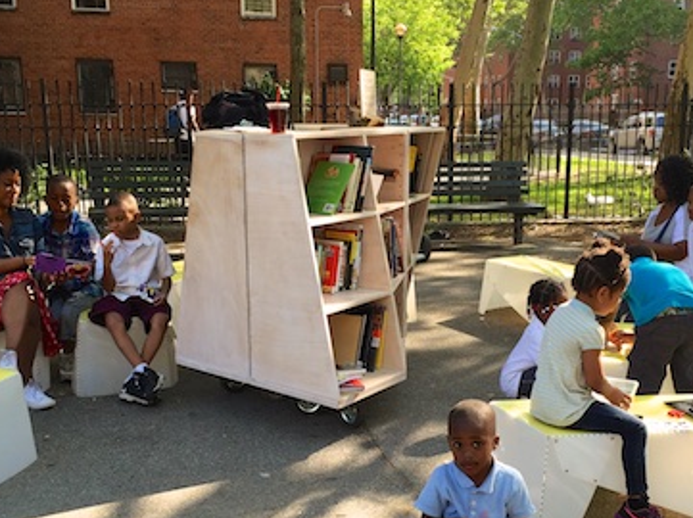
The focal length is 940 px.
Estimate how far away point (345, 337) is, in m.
6.09
